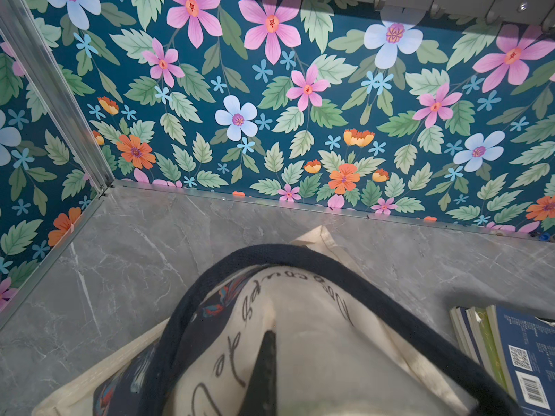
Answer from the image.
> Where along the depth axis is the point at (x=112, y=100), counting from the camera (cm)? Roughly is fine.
It's roughly 47 centimetres from the lens.
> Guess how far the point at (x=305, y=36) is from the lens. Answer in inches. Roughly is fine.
14 inches from the camera.
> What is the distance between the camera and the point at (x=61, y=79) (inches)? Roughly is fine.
Somewhere near 18 inches.
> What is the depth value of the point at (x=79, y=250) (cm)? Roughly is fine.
46 centimetres from the camera.
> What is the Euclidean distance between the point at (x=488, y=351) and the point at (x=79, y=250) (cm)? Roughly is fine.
I'd say 71 centimetres.
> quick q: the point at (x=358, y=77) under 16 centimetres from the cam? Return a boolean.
False
